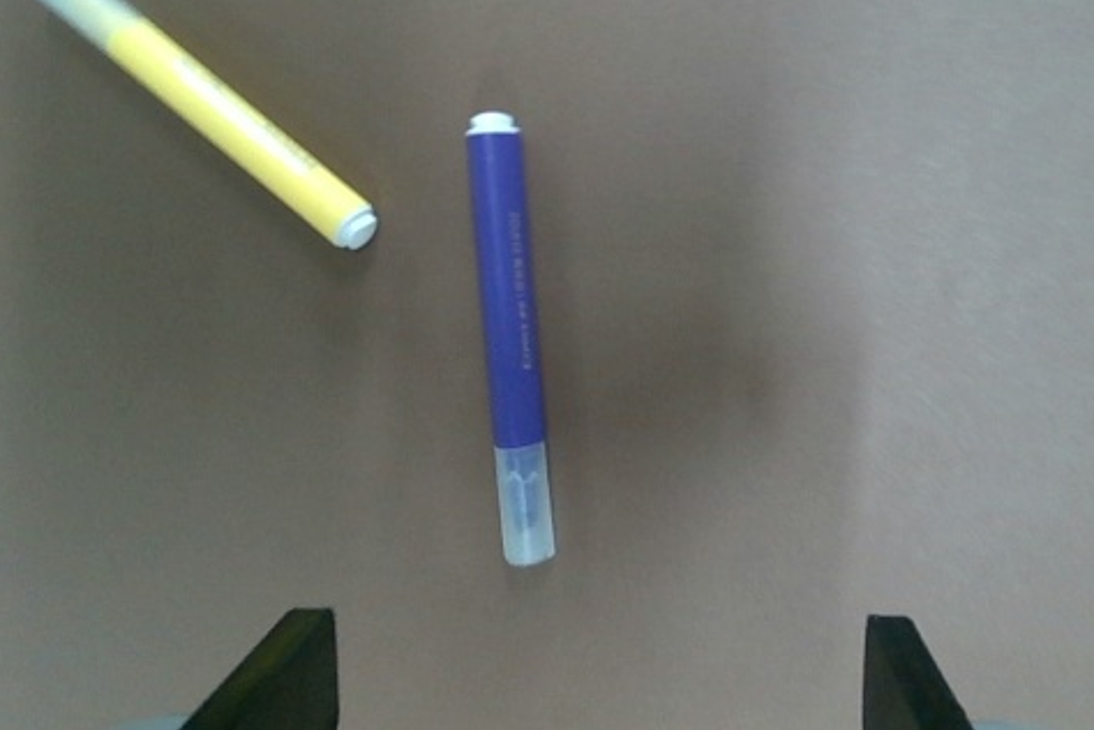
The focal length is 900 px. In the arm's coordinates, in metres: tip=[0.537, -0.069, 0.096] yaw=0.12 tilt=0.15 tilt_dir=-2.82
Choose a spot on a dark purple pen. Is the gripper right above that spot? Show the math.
Dark purple pen: pixel (513, 338)
Going straight down, the gripper lands at: (676, 466)
Gap right in the picture ~ -0.046 m
Gap up in the picture ~ 0.039 m
Picture right, in the arm's axes = (cos(yaw), sin(yaw)) = (cos(0.12), sin(0.12)) = (0.993, 0.120)
Picture up, in the arm's axes = (-sin(yaw), cos(yaw)) = (-0.120, 0.993)
Move = gap right * picture right + gap up * picture up = -0.046 * (0.993, 0.120) + 0.039 * (-0.120, 0.993) = (-0.050, 0.033) m
Goal = tip + move = (0.537, -0.069) + (-0.050, 0.033) = (0.487, -0.036) m
Distance to move = sqrt((-0.050)**2 + 0.033**2) = 0.060 m
Lined up (within 0.02 m)? 0.060 >= 0.02, so no
